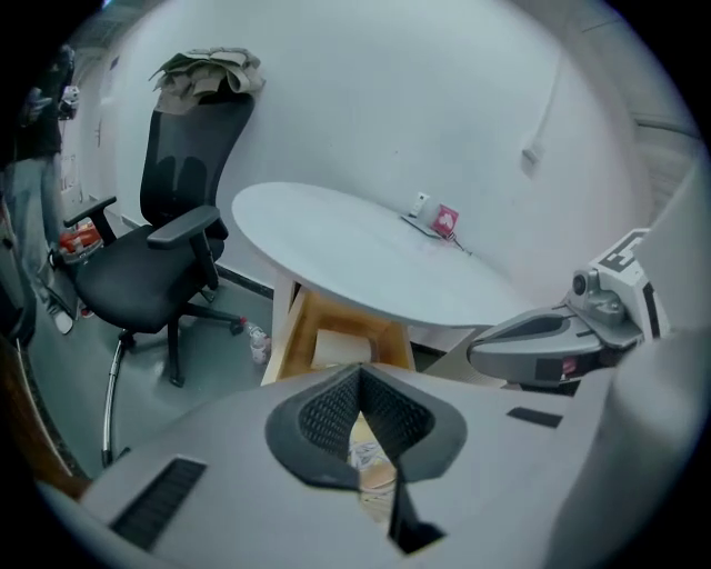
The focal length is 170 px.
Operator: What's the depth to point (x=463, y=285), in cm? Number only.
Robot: 27.6
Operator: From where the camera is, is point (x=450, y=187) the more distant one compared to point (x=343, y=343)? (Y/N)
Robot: Y.
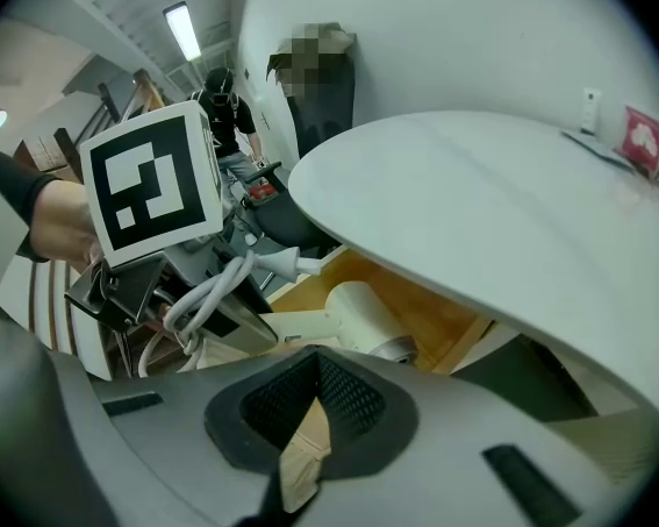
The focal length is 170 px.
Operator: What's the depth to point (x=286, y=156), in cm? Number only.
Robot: 248.5
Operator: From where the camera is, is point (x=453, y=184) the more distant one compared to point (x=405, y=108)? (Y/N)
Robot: N.
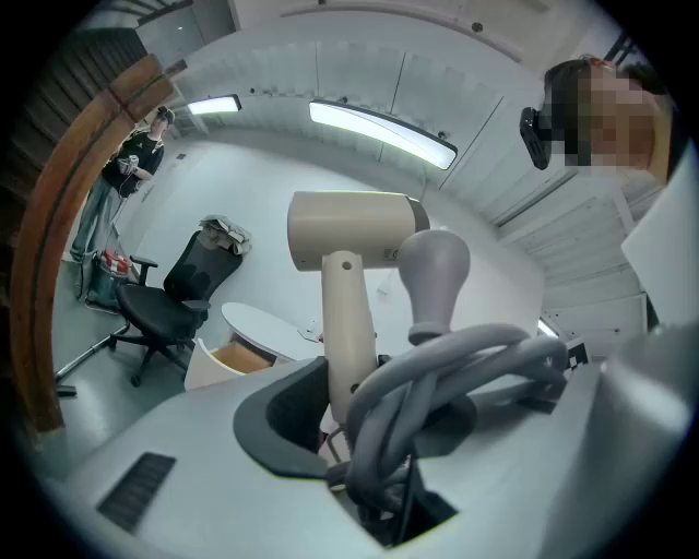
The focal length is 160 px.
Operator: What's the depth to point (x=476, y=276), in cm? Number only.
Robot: 134.4
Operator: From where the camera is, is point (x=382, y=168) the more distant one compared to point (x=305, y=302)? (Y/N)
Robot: Y.
